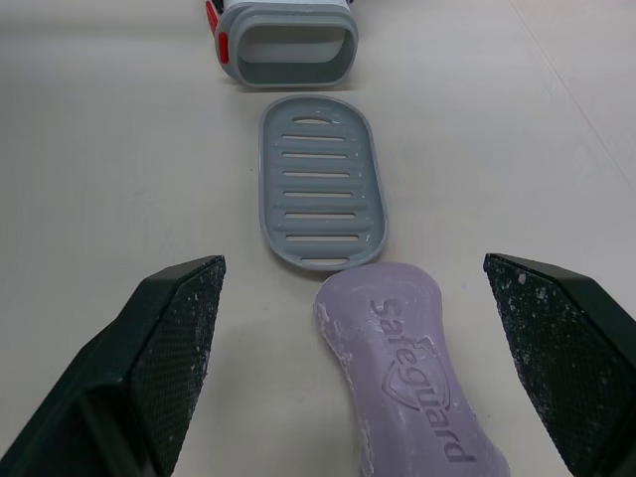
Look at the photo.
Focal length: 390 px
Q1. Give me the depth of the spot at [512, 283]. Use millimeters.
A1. 91 mm

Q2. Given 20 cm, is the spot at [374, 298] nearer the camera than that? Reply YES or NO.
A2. YES

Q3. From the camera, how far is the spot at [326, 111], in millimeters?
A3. 204 mm

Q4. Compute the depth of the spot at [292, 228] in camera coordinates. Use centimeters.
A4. 16.4 cm

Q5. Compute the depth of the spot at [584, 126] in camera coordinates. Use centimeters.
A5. 23.2 cm

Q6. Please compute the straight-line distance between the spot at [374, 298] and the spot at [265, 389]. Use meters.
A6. 0.047 m

